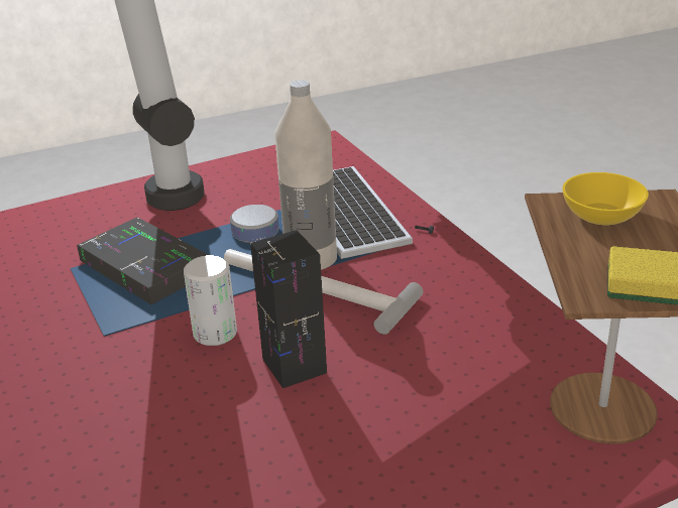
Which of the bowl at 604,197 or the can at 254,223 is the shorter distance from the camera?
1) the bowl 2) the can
1)

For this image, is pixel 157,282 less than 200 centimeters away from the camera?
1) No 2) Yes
2)

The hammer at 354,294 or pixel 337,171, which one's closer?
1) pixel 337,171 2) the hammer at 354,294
2)

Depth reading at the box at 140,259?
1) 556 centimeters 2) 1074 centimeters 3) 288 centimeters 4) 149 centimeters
4)

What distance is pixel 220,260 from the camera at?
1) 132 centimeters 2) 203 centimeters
1)

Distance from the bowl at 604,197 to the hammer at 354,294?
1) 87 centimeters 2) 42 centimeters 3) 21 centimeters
2)

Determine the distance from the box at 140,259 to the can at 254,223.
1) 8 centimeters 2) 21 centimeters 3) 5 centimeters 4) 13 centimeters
2)

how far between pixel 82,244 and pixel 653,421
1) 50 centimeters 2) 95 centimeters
2)

